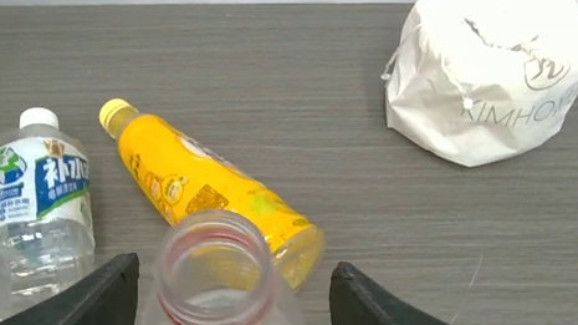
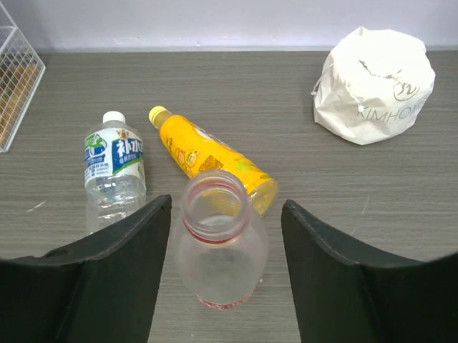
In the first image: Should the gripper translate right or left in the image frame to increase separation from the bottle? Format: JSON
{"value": "right"}
